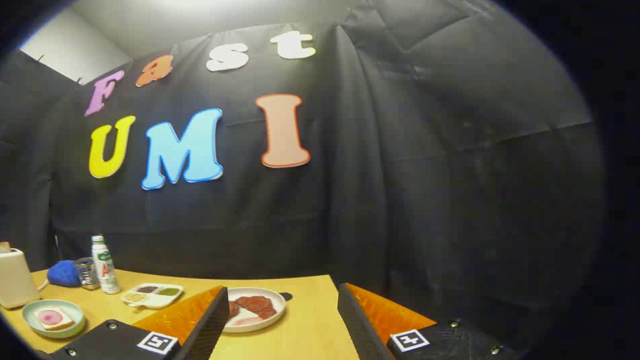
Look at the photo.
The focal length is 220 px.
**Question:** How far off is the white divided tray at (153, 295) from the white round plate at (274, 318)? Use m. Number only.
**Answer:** 0.352

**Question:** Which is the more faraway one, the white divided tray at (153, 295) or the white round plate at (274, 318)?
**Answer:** white divided tray

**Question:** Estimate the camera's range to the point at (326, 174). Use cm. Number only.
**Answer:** 73.6

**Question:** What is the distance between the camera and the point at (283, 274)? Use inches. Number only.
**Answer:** 25.8

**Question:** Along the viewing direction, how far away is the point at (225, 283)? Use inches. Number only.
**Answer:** 21.3

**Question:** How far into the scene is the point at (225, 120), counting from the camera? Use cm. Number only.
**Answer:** 71.2

